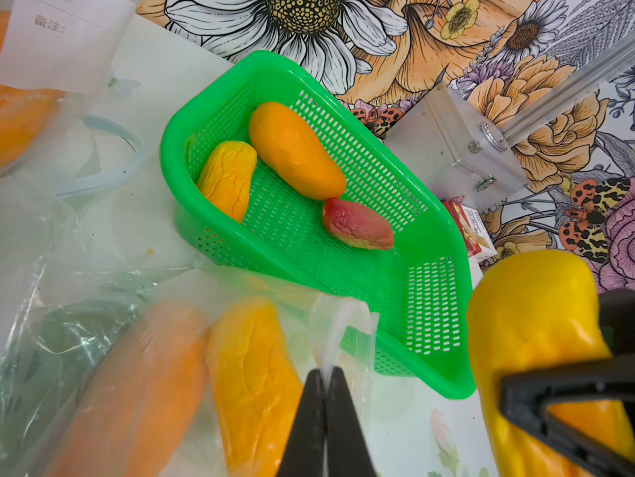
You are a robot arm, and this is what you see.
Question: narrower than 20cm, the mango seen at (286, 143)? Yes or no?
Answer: yes

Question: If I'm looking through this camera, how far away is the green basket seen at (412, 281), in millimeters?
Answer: 475mm

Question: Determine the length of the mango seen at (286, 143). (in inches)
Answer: 5.8in

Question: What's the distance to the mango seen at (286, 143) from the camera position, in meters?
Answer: 0.379m

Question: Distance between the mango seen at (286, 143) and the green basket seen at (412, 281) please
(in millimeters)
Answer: 265mm

